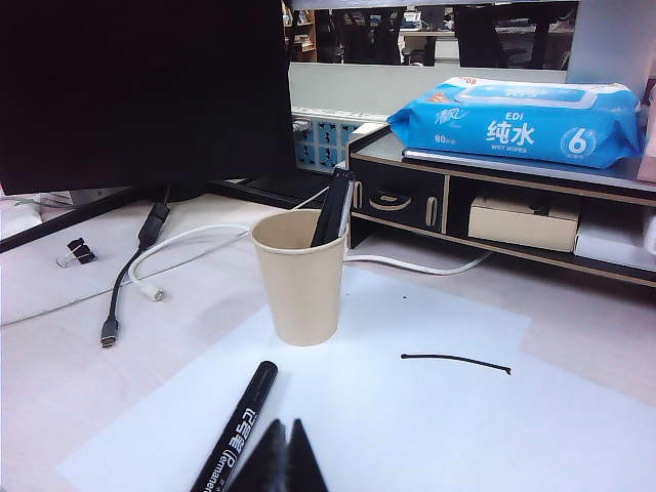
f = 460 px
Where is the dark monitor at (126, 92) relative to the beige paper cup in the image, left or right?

Left.

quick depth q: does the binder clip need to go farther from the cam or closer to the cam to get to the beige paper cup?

Closer.

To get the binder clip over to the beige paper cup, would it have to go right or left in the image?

Right.

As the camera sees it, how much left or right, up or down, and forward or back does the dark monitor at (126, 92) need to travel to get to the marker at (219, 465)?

6.8 inches to the right / 11.7 inches down / 10.7 inches back.

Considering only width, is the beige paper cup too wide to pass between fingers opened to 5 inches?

No.

